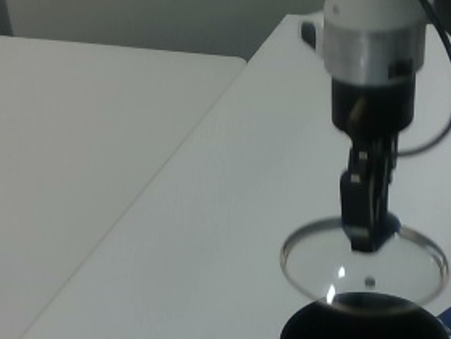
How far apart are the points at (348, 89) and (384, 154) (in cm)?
7.6
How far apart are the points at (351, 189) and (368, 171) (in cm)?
3.0
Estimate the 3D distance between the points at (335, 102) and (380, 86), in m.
0.042
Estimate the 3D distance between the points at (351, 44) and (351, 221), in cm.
16.5
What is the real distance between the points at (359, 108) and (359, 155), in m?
0.046
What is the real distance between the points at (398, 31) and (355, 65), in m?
0.045
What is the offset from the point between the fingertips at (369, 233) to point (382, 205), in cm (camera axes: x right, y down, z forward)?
1.4, -2.8, 1.0
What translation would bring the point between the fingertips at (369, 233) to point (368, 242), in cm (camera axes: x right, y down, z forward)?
-0.7, 1.1, -3.5
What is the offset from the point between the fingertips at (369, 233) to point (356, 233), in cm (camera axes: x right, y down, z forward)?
-1.9, 0.2, -4.5
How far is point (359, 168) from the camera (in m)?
0.871
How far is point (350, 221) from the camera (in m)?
0.901
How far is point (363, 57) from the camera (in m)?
0.819
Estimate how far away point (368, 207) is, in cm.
88.2
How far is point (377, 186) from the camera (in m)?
0.902
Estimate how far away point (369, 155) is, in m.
0.876
